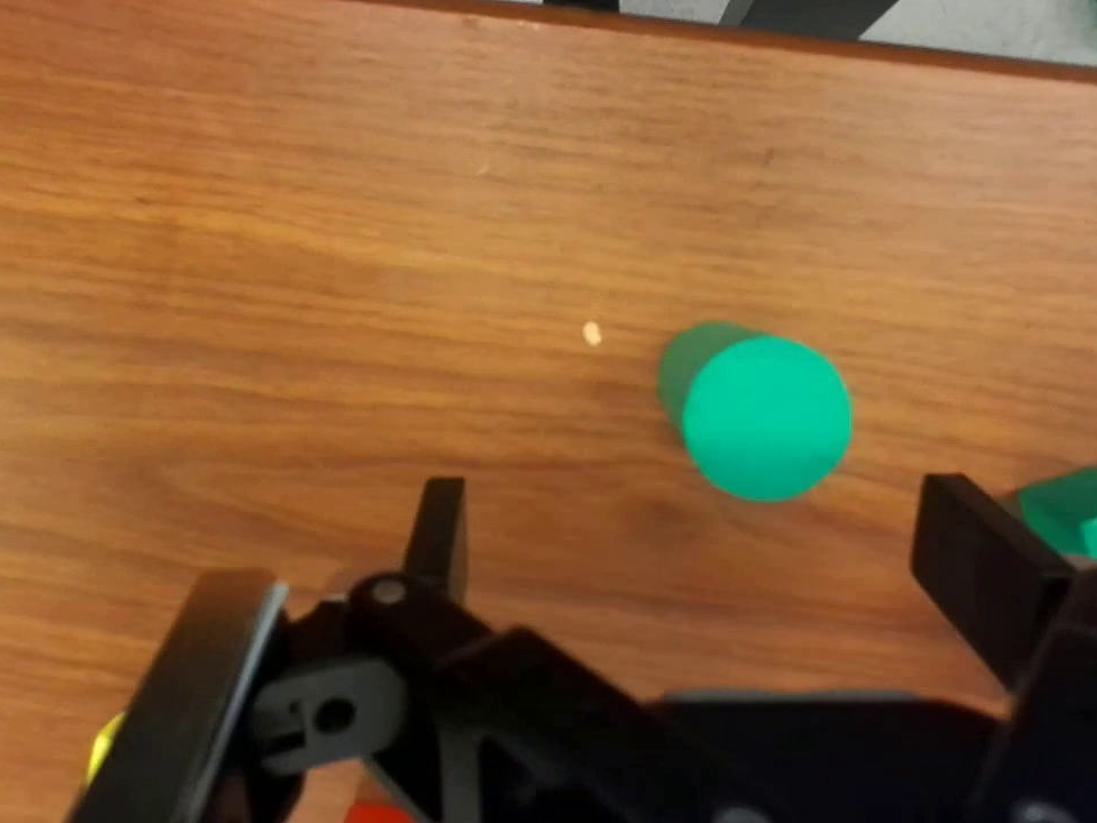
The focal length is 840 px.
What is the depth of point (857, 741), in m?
0.09
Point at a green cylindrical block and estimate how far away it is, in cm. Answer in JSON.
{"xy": [754, 396], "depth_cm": 15.1}
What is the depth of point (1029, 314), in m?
0.20
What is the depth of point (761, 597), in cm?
21.7
